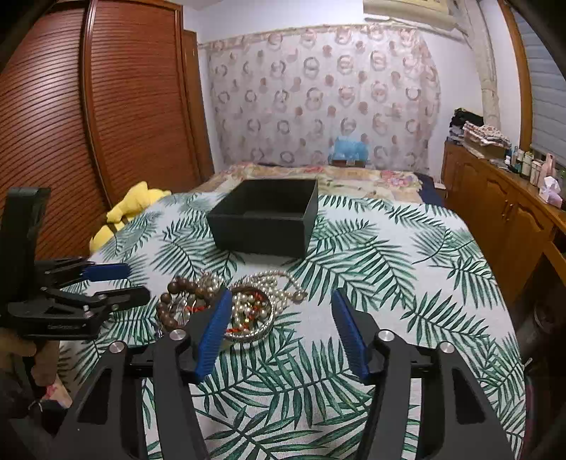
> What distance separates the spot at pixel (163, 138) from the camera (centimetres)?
Approximately 105.4 centimetres.
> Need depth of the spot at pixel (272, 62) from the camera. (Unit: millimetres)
Approximately 1605 millimetres.
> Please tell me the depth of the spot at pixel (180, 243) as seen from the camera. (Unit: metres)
Approximately 0.328 metres.
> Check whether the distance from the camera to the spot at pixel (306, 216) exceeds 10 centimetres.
Yes.
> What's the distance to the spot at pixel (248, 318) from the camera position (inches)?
Approximately 7.5 inches.
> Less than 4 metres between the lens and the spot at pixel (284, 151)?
Yes.
